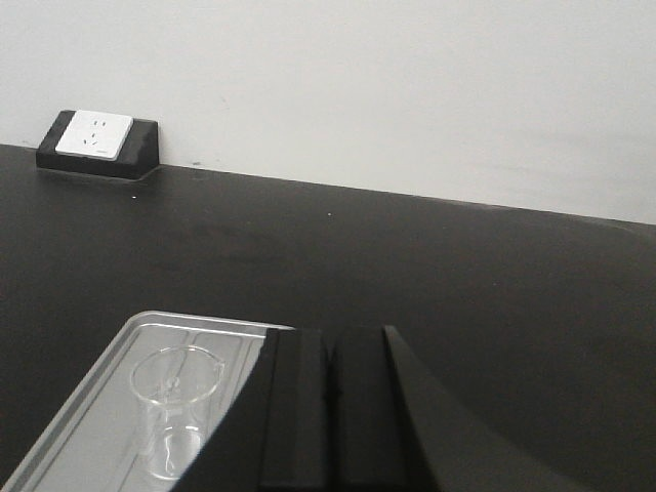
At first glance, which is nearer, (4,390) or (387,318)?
(4,390)

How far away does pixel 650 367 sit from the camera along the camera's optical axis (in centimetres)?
44.7

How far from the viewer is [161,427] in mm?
285

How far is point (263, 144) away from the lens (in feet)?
2.61

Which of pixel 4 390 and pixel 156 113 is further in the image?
pixel 156 113

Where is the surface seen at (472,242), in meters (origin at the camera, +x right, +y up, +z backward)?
(0.187, -0.017, -0.659)

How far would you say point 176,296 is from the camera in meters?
0.47

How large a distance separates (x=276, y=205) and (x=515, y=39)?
0.41 metres

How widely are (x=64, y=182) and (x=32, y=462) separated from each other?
1.613 ft

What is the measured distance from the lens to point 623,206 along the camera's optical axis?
2.630 ft

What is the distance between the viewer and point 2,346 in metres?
0.38

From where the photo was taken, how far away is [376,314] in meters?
0.48

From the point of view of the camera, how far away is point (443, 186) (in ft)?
2.64

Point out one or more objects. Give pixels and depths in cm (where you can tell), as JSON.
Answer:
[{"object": "tray", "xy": [87, 432], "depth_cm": 31.2}, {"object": "beaker", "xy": [174, 411]}]

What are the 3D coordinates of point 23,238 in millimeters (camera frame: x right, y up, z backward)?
(-322, -9, -539)

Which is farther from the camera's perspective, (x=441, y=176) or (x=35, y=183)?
(x=441, y=176)

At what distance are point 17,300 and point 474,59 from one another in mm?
633

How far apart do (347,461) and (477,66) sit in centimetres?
73.9
